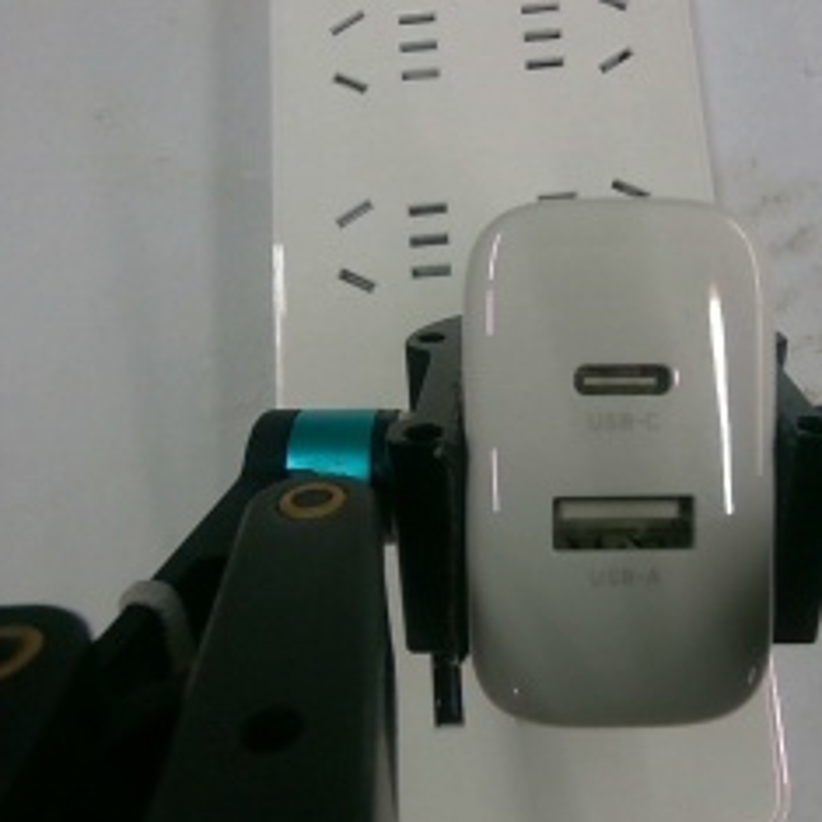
In camera coordinates, the white plug-in charger has a depth of 8.7 centimeters.
The true width of the white plug-in charger is 3.5 centimeters.
From one end to the other, the white plug-in charger is roughly 6.2 centimeters.
